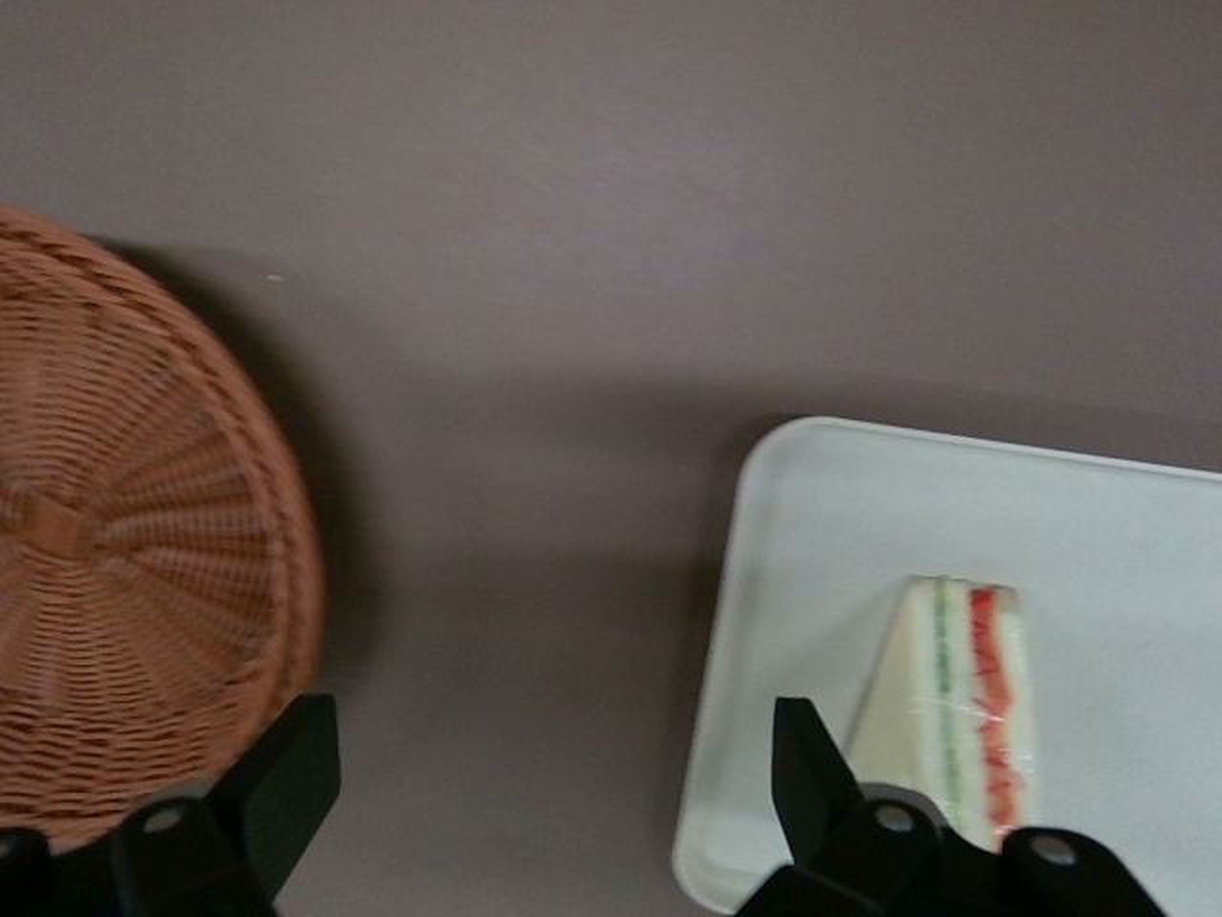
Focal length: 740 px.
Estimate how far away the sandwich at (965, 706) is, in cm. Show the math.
Physical span: about 7.2 cm
Edge pixels: (873, 672), (1034, 732)
Span in the image = sqrt((1034 - 873)^2 + (732 - 672)^2) = 172 px
Distance from the camera = focal length * physical span / span in the image = 740 * 7.2 / 172 = 31.0 cm
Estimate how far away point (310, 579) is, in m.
0.306
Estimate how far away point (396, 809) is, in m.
0.400
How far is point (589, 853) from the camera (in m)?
0.397
